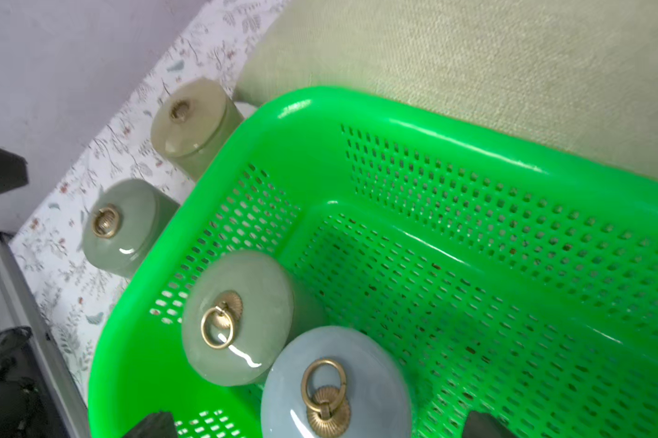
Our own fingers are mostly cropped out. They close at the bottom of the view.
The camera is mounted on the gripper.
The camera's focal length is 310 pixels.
- the basket located at (556, 289) offset from the fingertips along pointing direction (inches): 4.3
- required lateral move for the basket located at (556, 289): right
